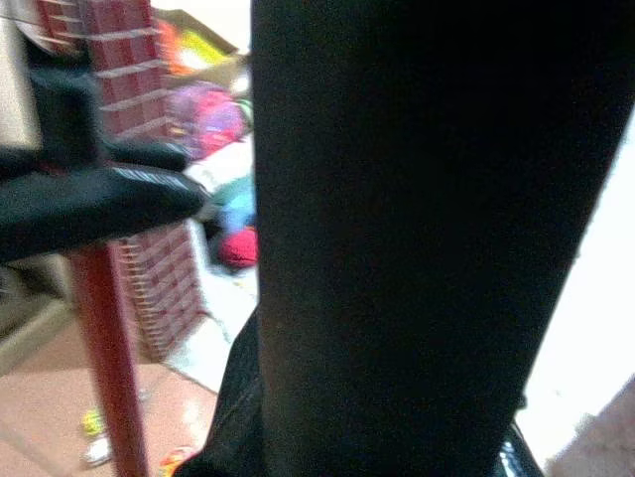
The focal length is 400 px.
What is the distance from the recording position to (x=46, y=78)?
121 millimetres

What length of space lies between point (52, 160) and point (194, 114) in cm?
88.3

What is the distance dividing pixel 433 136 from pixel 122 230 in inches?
4.56

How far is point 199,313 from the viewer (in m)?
1.070

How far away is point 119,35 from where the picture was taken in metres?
0.618

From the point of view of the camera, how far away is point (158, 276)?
0.881 metres

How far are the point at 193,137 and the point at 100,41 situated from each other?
1.205 feet

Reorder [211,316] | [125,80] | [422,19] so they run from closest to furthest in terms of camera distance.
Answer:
1. [422,19]
2. [125,80]
3. [211,316]

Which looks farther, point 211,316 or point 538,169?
point 211,316

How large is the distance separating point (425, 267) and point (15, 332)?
117.4 centimetres

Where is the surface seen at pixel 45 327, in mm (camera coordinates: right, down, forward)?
(-669, 234, 1000)

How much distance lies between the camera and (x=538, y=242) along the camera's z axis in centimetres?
4.8

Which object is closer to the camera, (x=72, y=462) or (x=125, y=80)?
(x=125, y=80)

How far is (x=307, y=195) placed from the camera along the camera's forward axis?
0.052m

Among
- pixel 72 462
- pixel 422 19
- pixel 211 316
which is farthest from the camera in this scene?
pixel 211 316

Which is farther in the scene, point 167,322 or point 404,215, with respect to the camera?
point 167,322

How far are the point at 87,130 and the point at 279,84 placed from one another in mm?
108

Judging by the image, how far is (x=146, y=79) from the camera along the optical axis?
69.1cm

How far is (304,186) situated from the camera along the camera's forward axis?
0.052 m

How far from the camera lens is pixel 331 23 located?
0.046 metres

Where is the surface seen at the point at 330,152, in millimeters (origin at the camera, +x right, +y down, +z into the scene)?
(2, -10, 50)

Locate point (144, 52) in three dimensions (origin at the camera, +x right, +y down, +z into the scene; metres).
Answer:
(-0.285, -0.300, 0.671)

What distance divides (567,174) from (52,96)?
13.6 centimetres
